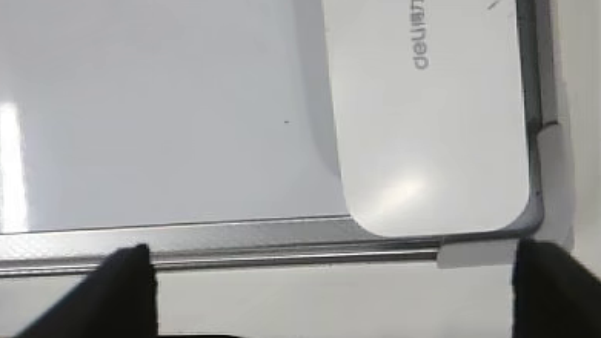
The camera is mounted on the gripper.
Lining up the fingers on the whole eraser at pixel (x=420, y=23) means moving them 3.3 cm to the right and 0.4 cm up.
Ignoring sideways offset, the whole eraser at pixel (x=420, y=23) is ahead of the fingertips along the tool axis by 14.1 cm.
